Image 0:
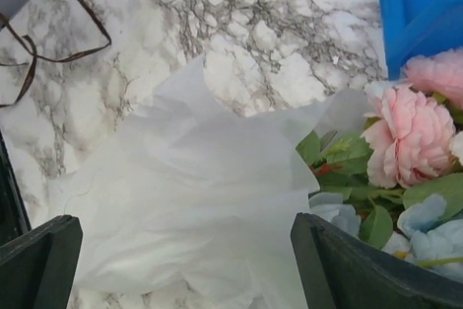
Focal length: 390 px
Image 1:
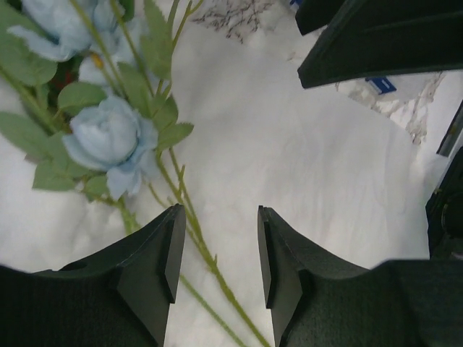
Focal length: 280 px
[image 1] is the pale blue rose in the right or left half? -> left
